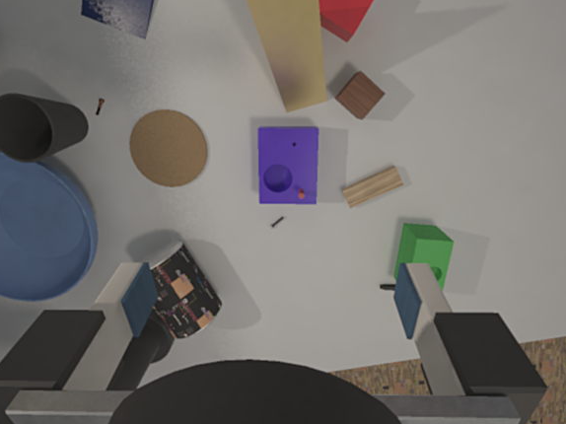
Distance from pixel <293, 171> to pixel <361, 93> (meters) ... 0.116
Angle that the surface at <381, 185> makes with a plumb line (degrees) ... 90
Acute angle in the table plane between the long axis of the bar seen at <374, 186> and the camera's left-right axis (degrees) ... 27
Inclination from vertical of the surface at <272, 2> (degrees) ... 28
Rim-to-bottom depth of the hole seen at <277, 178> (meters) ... 0.022
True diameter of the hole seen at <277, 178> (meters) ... 0.035
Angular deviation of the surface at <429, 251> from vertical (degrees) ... 90
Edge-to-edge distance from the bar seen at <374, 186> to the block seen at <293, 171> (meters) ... 0.034
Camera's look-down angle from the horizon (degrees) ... 71
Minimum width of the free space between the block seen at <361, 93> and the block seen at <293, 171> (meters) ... 0.039
